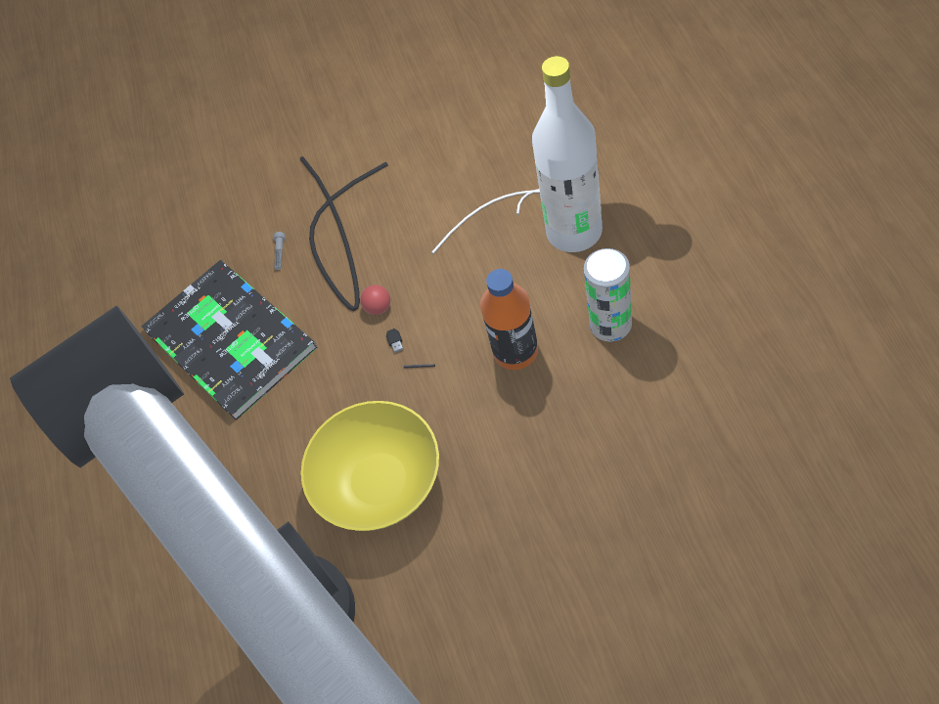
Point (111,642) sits 123 centimetres from the camera.
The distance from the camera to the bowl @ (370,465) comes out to 129 centimetres.
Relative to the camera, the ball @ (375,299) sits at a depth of 137 centimetres.
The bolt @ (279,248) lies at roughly 147 centimetres from the camera.
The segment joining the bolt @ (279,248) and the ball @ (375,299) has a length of 19 centimetres.
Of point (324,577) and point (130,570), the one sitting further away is point (130,570).
